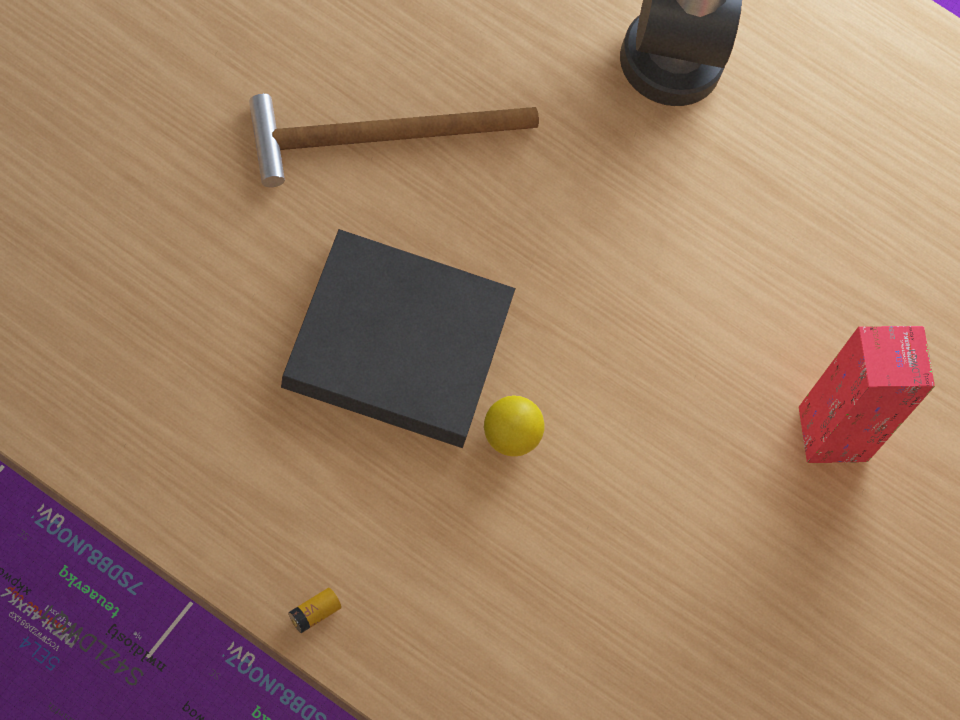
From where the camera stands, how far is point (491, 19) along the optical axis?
94.03 inches

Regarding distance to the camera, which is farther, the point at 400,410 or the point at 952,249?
the point at 952,249

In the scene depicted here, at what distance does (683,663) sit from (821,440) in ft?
0.960

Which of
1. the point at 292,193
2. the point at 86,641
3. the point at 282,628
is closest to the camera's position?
the point at 282,628

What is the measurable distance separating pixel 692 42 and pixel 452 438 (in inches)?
21.84

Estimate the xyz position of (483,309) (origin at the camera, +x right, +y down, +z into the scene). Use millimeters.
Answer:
(4, -57, 2186)

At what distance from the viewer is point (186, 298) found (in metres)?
2.177

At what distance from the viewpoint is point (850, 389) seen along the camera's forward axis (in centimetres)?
205.8

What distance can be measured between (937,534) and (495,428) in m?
0.519

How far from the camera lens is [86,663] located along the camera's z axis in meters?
2.694

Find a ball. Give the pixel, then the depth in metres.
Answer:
[514,426], 2.100 metres

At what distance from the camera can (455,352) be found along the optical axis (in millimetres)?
2159

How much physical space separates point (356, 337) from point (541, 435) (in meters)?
0.232

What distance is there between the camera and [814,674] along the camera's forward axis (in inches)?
82.68

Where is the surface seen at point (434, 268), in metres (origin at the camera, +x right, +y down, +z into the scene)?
(-0.051, -0.103, 2.198)

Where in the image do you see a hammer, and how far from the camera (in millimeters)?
(368,131), 2271 millimeters

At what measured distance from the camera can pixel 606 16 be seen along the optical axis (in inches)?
95.05

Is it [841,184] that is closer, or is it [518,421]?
[518,421]

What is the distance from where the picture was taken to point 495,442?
6.935 feet
